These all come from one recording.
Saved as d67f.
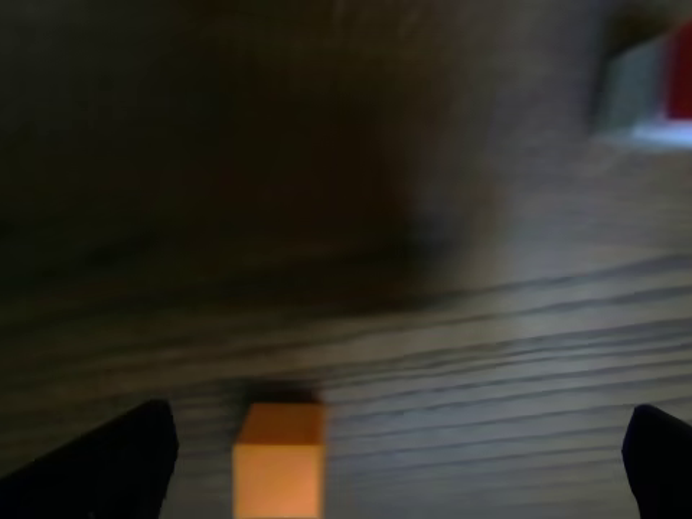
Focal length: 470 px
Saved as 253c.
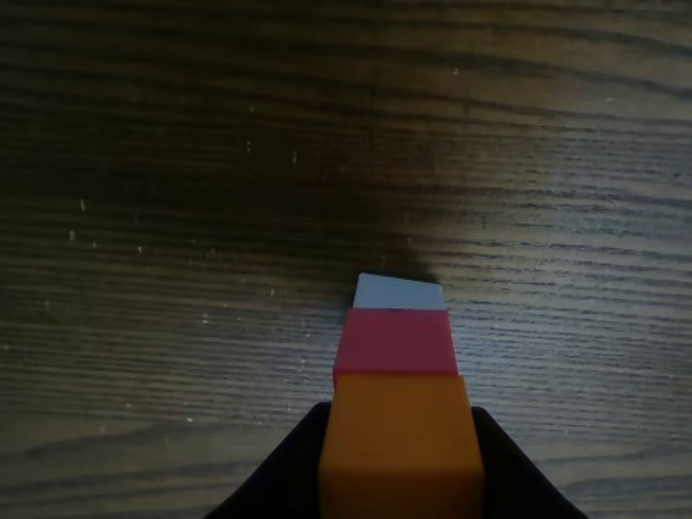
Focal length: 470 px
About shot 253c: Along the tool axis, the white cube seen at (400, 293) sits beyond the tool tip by 2 inches.
